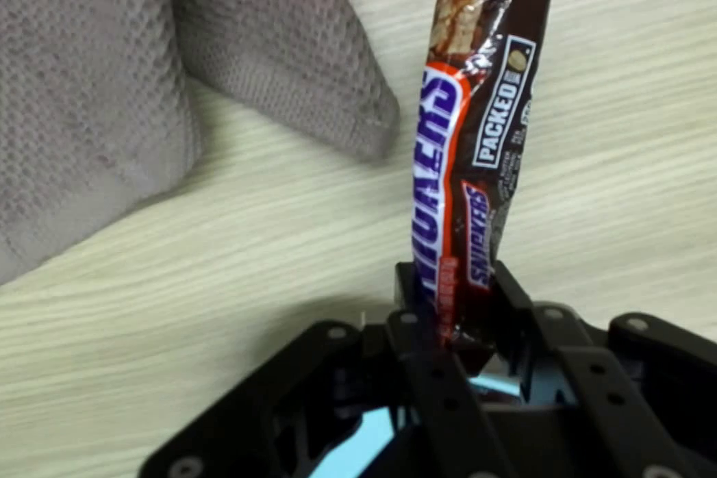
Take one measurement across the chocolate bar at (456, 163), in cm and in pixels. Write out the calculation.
True size: about 3.0 cm
Opposite edges: (413, 156), (518, 175)
Size in the image = sqrt((518 - 413)^2 + (175 - 156)^2) = 107 px
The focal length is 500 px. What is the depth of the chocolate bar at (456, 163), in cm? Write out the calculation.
Depth = focal length * true size / size in the image = 500 * 3.0 / 107 = 14.0 cm
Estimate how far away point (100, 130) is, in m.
0.212
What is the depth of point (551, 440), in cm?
8.6
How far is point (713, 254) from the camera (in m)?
0.227
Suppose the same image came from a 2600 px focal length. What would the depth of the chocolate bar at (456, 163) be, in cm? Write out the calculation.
Depth = focal length * true size / size in the image = 2600 * 3.0 / 107 = 72.9 cm
